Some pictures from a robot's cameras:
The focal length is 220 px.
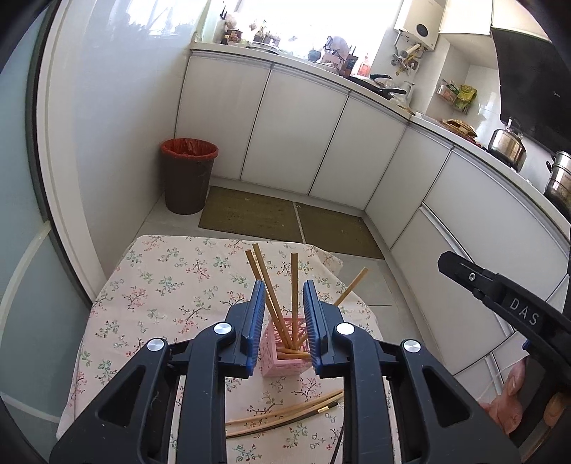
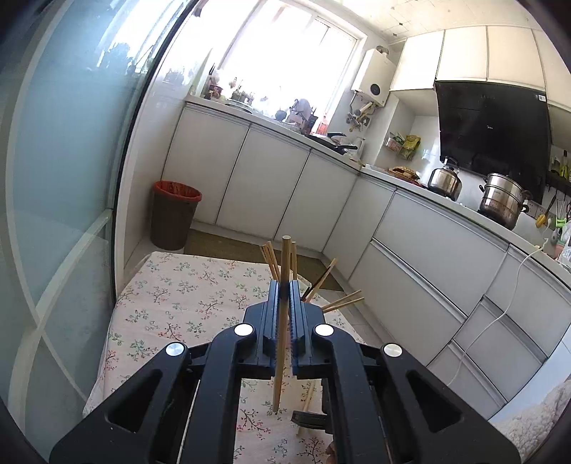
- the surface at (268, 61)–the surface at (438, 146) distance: 161.9 centimeters
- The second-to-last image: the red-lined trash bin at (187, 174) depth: 82.0 centimeters
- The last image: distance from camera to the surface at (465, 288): 64.2 centimeters
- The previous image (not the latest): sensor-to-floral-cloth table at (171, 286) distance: 38.6 centimeters
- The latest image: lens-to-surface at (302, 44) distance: 148.7 centimeters
